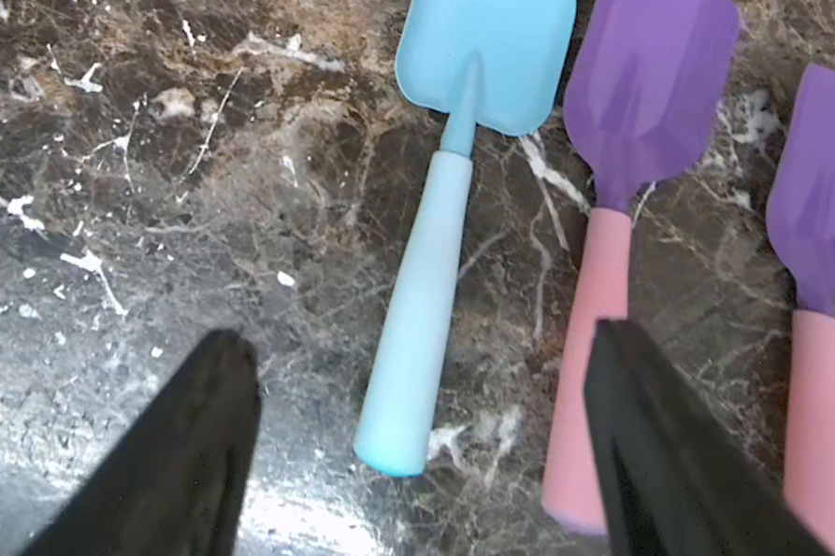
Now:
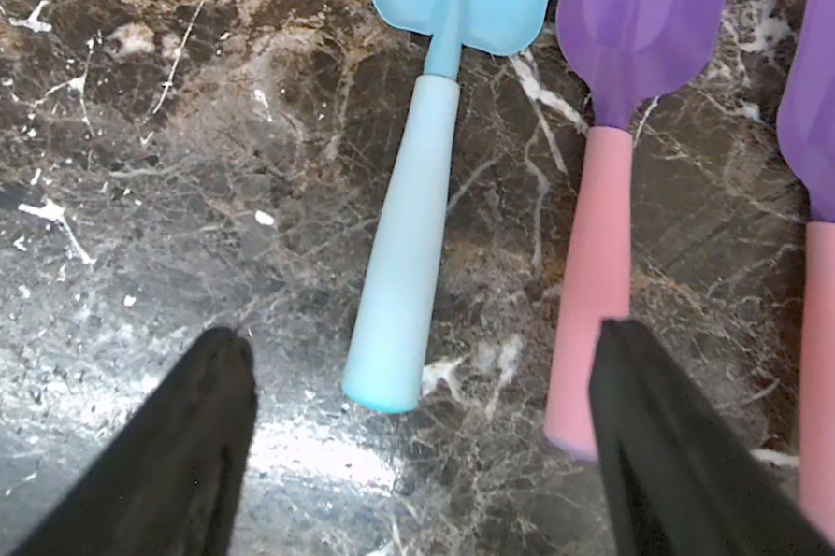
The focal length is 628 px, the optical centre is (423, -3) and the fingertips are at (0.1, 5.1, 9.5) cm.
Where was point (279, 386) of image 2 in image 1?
[290, 443]
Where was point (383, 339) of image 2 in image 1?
[393, 400]
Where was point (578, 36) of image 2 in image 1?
[583, 121]
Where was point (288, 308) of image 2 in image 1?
[303, 368]
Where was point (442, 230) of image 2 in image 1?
[452, 298]
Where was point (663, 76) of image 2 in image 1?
[661, 162]
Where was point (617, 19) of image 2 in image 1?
[620, 106]
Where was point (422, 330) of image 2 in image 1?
[430, 395]
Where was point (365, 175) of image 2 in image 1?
[381, 242]
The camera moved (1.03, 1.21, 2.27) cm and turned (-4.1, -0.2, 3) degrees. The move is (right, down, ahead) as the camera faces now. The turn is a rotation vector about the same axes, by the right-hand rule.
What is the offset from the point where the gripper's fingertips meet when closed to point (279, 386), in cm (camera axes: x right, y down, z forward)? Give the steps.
Match in image 1: (290, 443)
Lens distortion: small
Corrected for the turn = (290, 443) rotated by (4.1, 0.2, -3) degrees = (320, 384)
Disparity in x = 320 - 279 = 41 px
Pixels from centre = 320 - 423 = -103 px
Depth = (focal length × move right - pixels from centre × move ahead) / disparity = (628 × 1.03 - (-103) × 2.27) / 41 = (646.84 - (-233.81)) / 41 = 880.65 / 41 = 21.5 cm
Right of the camera ≈ -5.0 cm
Down from the camera ≈ 12.4 cm
From the fingertips = (right, down, depth) - fingertips = (-5.0, 12.4, 21.5) - (0.1, 5.1, 9.5) = (-5.1, 7.3, 12.0) cm
Between the fingers? no
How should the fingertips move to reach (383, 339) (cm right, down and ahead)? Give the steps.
Match in image 1: (393, 400)
Lens distortion: small
Corrected for the turn = (393, 400) rotated by (4.1, 0.2, -3) degrees = (416, 340)
Disparity in x = 416 - 383 = 33 px
Pixels from centre = 416 - 423 = -7 px
Depth = (focal length × move right - pixels from centre × move ahead) / disparity = (628 × 1.03 - (-7) × 2.27) / 33 = (646.84 - (-15.89)) / 33 = 662.73 / 33 = 20.1 cm
Right of the camera ≈ -1.3 cm
Down from the camera ≈ 10.2 cm
From the fingertips = (right, down, depth) - fingertips = (-1.3, 10.2, 20.1) - (0.1, 5.1, 9.5) = (-1.4, 5.1, 10.6) cm
Between the fingers? no
